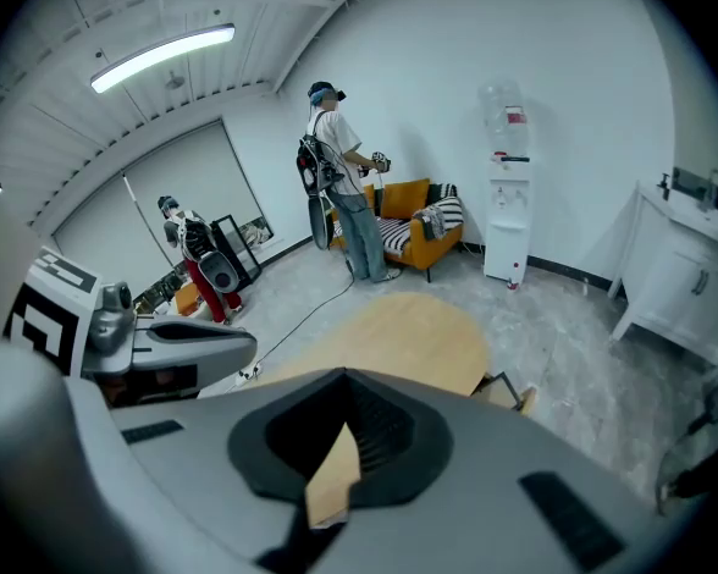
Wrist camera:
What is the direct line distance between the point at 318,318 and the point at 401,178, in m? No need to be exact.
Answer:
~1.62 m.
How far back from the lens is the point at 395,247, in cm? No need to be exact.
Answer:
~144 cm.
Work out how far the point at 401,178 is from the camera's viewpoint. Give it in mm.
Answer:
~1760 mm.
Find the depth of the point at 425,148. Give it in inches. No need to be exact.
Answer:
~54 in.
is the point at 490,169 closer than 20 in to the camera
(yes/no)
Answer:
No.
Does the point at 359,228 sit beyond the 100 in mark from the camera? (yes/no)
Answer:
No.
